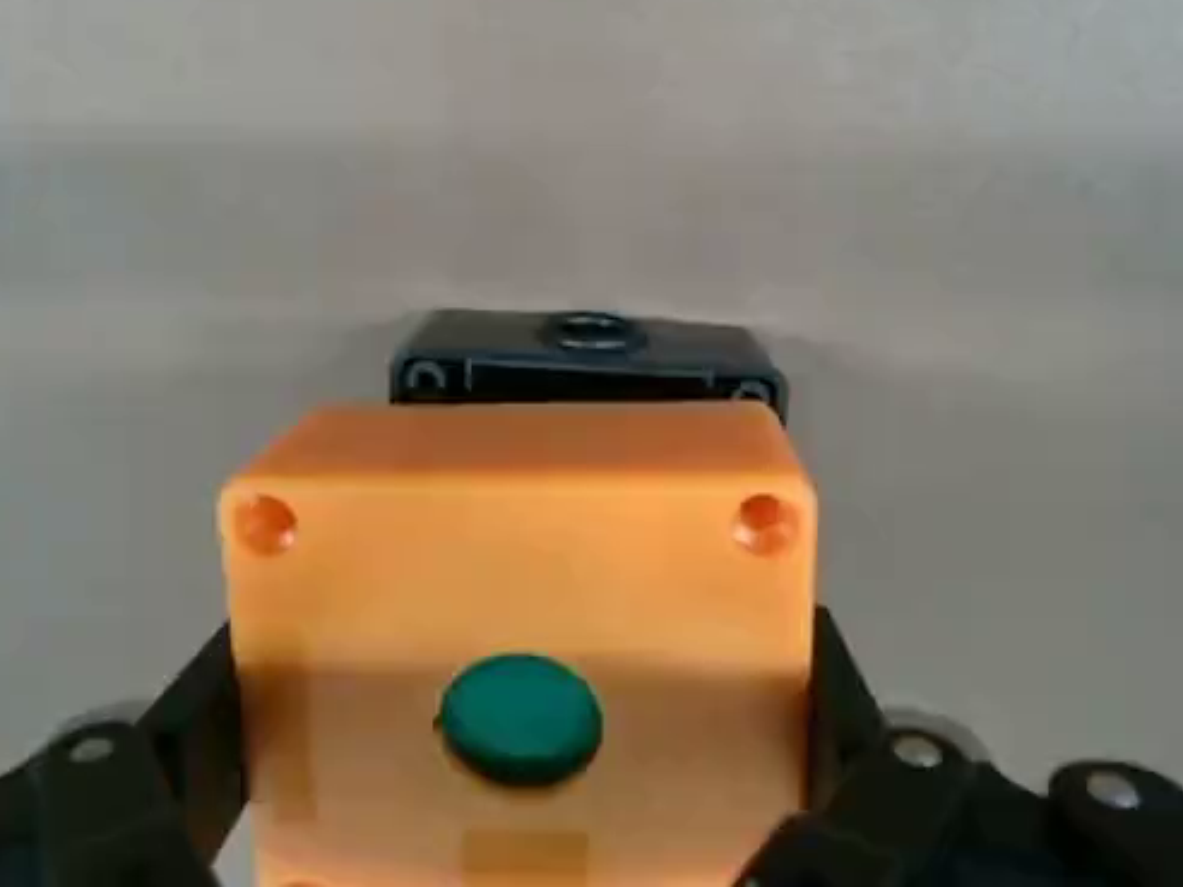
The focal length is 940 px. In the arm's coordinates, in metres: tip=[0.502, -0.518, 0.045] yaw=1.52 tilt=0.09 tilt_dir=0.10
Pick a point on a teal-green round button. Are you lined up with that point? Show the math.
Teal-green round button: at (520, 717)
Spot straight below the gripper: (541, 625)
Error right in the image ≈ 0.000 m
Error up in the image ≈ 0.007 m (measured parallel to the ground, though from here the point appears below the landing spot)
Image right, in the arm's axes = (cos(yaw), sin(yaw)) = (cos(1.52), sin(1.52)) = (0.051, 0.999)
Image up, in the arm's axes = (-sin(yaw), cos(yaw)) = (-0.999, 0.051)
Move = error right × image right + error up × image up = 0.000 × (0.051, 0.999) + 0.007 × (-0.999, 0.051) = (-0.007, 0.000) m
New position = tip + move = (0.502, -0.518) + (-0.007, 0.000) = (0.495, -0.518) m
Distance to move = √((-0.007)² + 0.000²) = 0.007 m
Lined up (within 0.02 m)? 0.007 < 0.02, so yes
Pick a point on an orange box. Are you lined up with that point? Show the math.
Orange box: at (631, 544)
Spot straight below the gripper: (541, 625)
Error right in the image ≈ 0.013 m
Error up in the image ≈ 0.031 m
Image right, in the arm's axes = (cos(yaw), sin(yaw)) = (cos(1.52), sin(1.52)) = (0.051, 0.999)
Image up, in the arm's axes = (-sin(yaw), cos(yaw)) = (-0.999, 0.051)
Move = error right × image right + error up × image up = 0.013 × (0.051, 0.999) + 0.031 × (-0.999, 0.051) = (-0.030, 0.015) m
New position = tip + move = (0.502, -0.518) + (-0.030, 0.015) = (0.472, -0.503) m
Distance to move = √((-0.030)² + 0.015²) = 0.034 m
Lined up (within 0.02 m)? 0.034 ≥ 0.02, so no
